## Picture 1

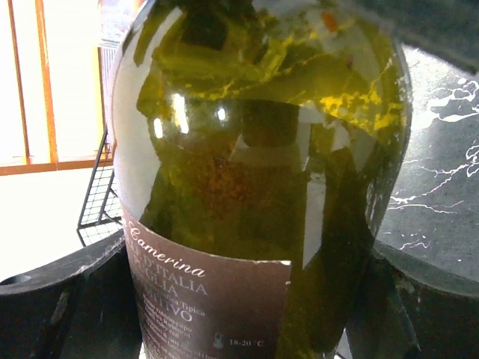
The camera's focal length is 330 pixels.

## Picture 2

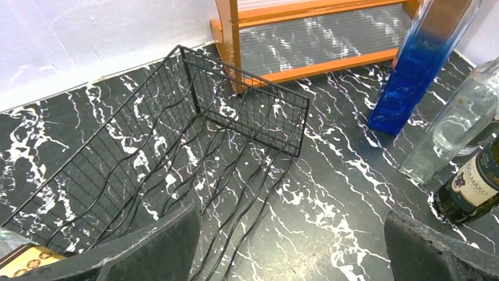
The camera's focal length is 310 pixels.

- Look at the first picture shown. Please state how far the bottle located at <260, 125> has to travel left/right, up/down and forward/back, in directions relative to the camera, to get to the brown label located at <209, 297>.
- 1 centimeter left, 4 centimeters down and 1 centimeter forward
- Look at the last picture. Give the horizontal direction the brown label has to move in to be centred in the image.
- Right
